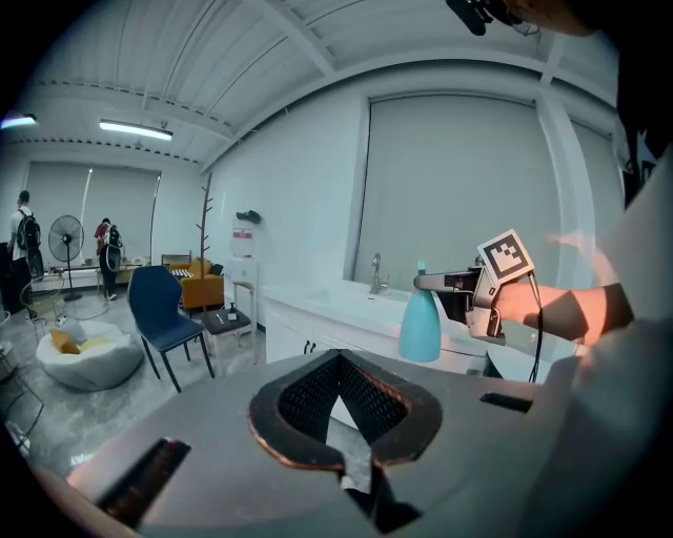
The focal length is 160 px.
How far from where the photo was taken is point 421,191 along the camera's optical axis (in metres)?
1.00

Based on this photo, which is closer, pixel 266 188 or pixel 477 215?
pixel 477 215

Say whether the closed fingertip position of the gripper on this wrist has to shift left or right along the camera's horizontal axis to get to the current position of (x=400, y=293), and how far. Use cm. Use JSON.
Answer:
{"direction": "right", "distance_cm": 40.4}

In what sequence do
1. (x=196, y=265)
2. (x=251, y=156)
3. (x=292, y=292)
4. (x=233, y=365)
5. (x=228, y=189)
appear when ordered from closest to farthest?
(x=292, y=292) → (x=233, y=365) → (x=251, y=156) → (x=228, y=189) → (x=196, y=265)

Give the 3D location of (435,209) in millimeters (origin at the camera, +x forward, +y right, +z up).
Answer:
(954, 684, 407)

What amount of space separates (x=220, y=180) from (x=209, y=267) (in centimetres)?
168.3

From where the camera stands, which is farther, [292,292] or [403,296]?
[403,296]

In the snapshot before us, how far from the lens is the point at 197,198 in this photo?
295.9cm

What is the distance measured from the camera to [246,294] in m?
1.53

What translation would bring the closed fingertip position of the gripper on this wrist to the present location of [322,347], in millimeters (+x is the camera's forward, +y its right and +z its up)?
(582, -74, -314)

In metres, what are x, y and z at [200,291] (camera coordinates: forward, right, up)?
(1.717, -1.805, -0.307)

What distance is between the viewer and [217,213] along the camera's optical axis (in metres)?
2.41

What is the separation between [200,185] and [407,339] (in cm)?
494.3

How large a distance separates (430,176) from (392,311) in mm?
985

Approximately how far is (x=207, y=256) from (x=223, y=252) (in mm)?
907

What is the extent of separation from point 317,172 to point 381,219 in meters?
0.69

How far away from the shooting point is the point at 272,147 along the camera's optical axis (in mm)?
1580

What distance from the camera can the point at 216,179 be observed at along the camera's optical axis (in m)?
2.56

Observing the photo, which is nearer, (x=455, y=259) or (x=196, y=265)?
(x=455, y=259)

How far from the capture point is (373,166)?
3.821 feet

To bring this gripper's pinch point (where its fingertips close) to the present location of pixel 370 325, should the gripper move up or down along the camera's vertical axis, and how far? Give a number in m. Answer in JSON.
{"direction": "down", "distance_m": 0.156}

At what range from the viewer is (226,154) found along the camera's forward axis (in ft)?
7.73

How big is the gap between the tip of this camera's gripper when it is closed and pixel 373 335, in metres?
0.52

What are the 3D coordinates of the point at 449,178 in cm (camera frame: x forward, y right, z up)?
(88.4, 79.0, 63.4)

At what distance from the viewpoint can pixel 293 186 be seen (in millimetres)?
1391

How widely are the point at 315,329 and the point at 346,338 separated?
0.15 m

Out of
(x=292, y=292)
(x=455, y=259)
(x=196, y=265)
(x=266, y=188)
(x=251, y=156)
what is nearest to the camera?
(x=292, y=292)
